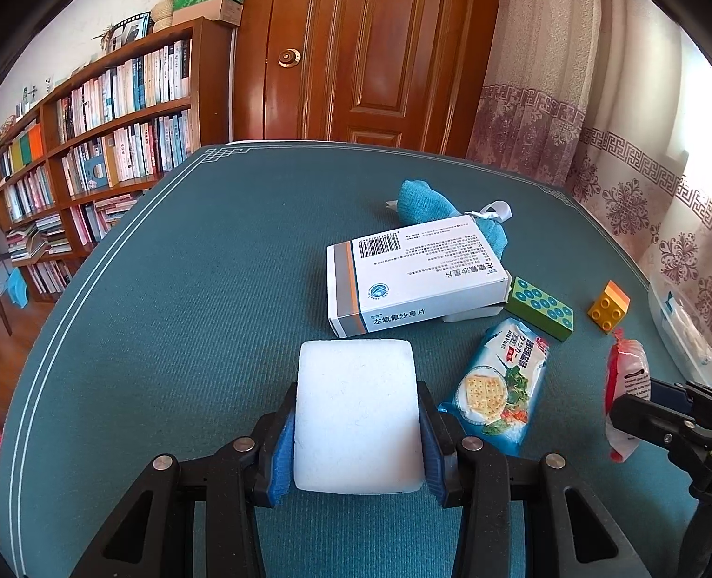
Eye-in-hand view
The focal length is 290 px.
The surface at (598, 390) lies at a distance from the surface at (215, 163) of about 20.6 in.
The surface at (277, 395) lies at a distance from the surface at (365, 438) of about 2.5 in.
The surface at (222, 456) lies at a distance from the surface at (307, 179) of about 12.5 in.
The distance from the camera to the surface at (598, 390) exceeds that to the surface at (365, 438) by 2.4 in.
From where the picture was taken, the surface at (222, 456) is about 2.6 in away.
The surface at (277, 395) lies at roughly 5.3 in from the camera.
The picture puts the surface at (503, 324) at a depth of 6.3 in.
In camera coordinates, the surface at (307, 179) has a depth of 12.8 in.
